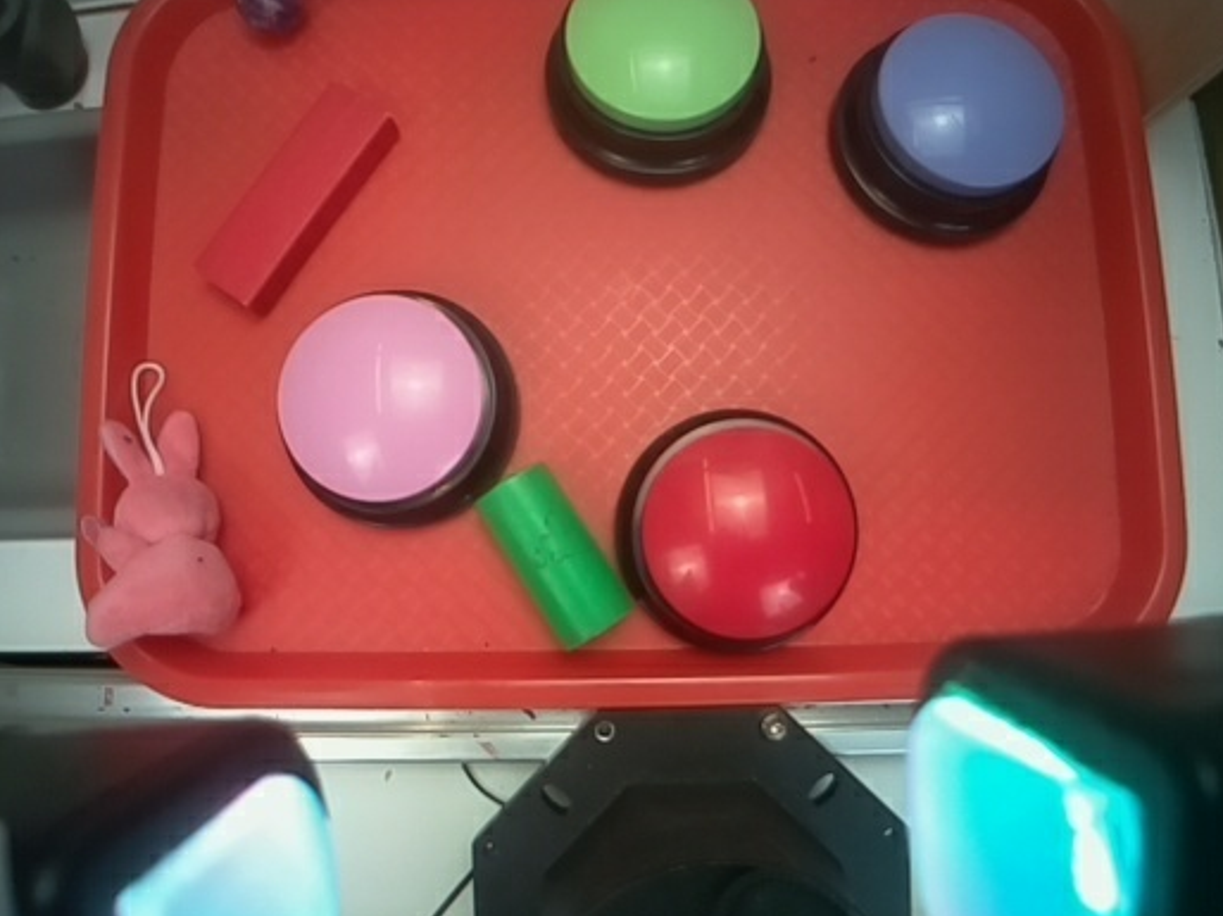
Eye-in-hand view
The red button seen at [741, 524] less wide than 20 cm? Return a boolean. True
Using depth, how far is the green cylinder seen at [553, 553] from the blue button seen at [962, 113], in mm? They're about 217 mm apart.
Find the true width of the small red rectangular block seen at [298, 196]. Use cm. About 3.3 cm across.
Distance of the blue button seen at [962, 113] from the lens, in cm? It's about 27.8 cm away.
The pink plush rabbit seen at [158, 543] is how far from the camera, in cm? 26.2 cm, roughly.
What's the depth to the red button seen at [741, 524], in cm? About 26.0 cm from the camera.
